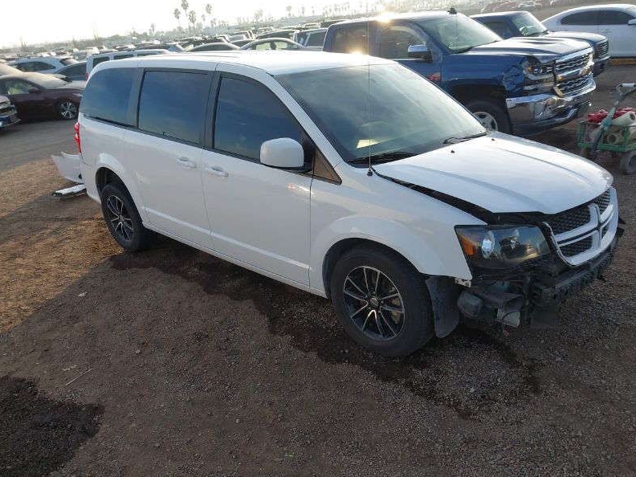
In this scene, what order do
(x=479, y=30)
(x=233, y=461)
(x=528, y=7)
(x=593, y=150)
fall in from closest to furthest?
(x=233, y=461), (x=593, y=150), (x=479, y=30), (x=528, y=7)

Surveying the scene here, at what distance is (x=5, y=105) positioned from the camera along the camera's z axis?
1423cm

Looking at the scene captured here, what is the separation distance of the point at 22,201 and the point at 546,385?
7744 mm

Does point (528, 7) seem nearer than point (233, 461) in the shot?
No

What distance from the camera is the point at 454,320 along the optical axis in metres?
3.26

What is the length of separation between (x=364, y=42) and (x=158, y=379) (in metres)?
7.03

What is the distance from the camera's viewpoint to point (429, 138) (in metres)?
3.77

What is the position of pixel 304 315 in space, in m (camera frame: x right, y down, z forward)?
(-0.11, 0.62, 4.12)

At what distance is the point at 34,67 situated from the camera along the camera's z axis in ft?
73.2

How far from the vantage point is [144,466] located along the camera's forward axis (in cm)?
280

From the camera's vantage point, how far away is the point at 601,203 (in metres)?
3.39

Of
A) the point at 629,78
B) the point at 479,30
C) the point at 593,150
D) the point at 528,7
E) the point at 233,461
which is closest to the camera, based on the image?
the point at 233,461

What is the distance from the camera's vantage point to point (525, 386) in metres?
3.12

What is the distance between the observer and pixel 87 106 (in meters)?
5.53

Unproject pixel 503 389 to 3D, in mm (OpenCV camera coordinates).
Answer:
(1120, 907, 3113)

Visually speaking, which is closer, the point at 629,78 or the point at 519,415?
the point at 519,415

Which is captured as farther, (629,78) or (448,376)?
(629,78)

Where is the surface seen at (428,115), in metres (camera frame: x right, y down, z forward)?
(0.86, -0.96, 4.03)

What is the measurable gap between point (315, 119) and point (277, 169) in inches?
17.0

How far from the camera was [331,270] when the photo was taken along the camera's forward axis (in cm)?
360

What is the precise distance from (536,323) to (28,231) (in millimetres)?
6159

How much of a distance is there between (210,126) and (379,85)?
137 cm

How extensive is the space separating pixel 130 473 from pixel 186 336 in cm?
135
